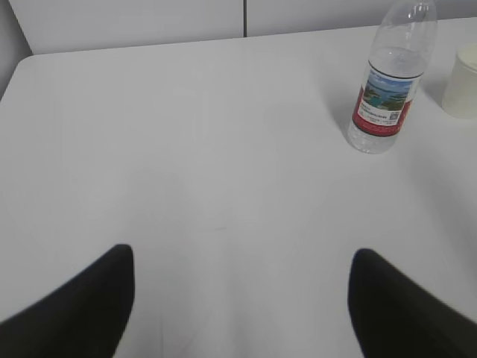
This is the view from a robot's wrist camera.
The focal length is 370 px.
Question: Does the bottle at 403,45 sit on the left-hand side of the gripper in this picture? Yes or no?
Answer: No.

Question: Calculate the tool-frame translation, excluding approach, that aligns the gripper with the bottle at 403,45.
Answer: Shift 6.5 in right and 2.2 in up.

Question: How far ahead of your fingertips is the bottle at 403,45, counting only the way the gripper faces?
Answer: About 11.9 in, forward only.

